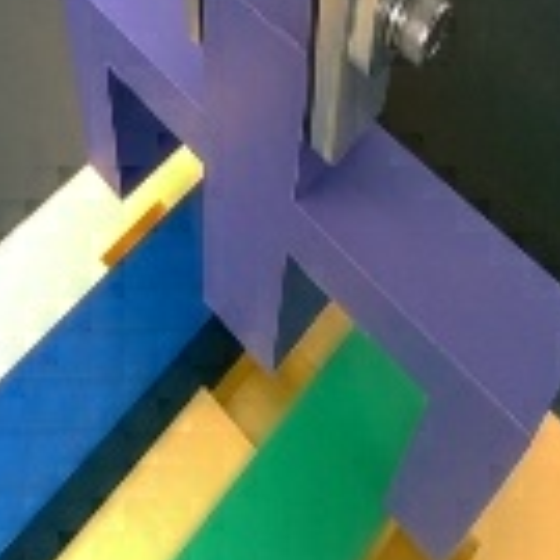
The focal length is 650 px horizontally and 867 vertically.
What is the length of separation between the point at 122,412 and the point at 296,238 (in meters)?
0.079

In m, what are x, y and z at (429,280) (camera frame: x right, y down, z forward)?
(0.034, 0.000, 0.149)

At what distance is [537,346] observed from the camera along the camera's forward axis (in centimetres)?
14.4

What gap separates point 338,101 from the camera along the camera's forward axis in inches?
4.91

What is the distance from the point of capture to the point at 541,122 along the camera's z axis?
280 millimetres

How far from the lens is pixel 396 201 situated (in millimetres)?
158

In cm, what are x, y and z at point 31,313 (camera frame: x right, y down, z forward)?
(-9.7, 1.0, 25.0)

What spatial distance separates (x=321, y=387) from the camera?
21.1cm

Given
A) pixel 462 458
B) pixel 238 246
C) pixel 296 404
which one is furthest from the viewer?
pixel 296 404

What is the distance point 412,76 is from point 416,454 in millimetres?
184

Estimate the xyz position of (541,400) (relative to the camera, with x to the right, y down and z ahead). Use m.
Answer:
(0.054, 0.018, 0.139)

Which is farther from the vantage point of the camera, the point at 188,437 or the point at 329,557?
the point at 188,437

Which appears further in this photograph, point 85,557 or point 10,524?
point 85,557

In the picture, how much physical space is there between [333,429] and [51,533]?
0.090 metres

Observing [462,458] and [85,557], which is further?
[85,557]

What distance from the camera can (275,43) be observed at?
5.21 inches

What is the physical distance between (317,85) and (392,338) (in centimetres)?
5.1

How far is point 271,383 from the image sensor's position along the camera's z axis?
0.258 m

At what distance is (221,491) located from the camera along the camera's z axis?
22.0 centimetres

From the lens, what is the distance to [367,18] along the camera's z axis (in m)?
0.109

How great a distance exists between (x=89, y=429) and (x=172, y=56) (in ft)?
0.297

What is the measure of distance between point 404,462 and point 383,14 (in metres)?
0.098

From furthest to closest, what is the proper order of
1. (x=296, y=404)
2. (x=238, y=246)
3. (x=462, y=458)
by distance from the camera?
(x=296, y=404)
(x=238, y=246)
(x=462, y=458)
